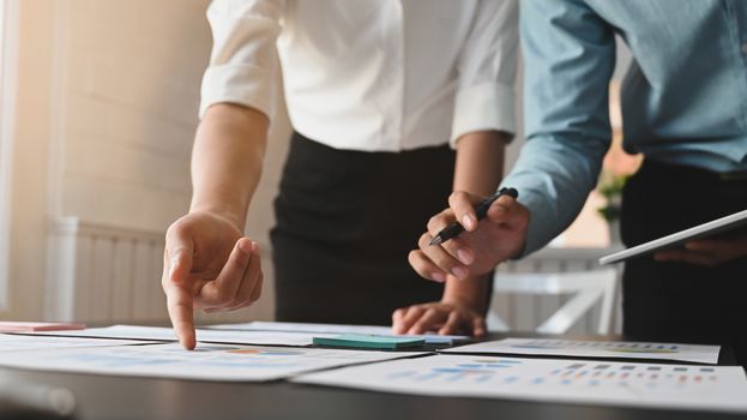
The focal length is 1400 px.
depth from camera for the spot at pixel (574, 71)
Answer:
2.13 meters.
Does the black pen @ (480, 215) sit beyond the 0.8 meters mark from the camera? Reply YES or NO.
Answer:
YES.
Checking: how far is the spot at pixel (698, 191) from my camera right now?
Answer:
2.07 meters.
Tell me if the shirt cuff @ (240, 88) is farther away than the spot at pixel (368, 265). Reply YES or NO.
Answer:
NO.
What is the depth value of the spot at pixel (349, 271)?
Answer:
2.49 meters.
